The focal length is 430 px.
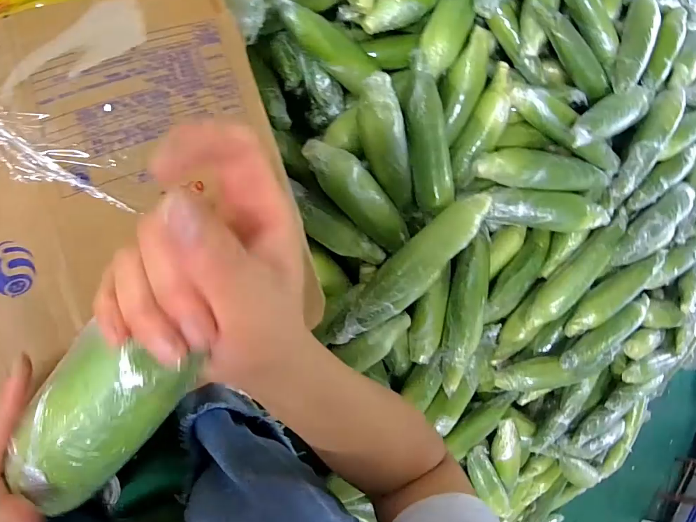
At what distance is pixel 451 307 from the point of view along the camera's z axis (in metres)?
0.654

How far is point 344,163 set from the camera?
0.525 meters

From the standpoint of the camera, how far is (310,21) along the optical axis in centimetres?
50.4

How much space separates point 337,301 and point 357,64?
33.2 cm

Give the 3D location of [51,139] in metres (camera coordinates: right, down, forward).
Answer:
(-0.216, -0.086, 0.252)

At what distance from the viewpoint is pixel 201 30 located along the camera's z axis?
313 millimetres

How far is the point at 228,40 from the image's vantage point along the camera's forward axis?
1.065 ft

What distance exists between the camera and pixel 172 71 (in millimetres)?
303

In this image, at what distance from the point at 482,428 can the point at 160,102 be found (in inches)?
27.78

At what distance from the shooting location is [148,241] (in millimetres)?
141

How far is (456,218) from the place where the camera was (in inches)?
22.46

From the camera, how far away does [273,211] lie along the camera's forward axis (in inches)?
6.31

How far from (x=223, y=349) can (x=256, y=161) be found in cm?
7.0

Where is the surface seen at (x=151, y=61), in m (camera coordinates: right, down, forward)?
(-0.154, -0.159, 0.292)

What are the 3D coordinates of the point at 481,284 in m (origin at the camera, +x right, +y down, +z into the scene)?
(0.206, 0.038, 0.641)

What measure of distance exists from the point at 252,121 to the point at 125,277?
0.233m
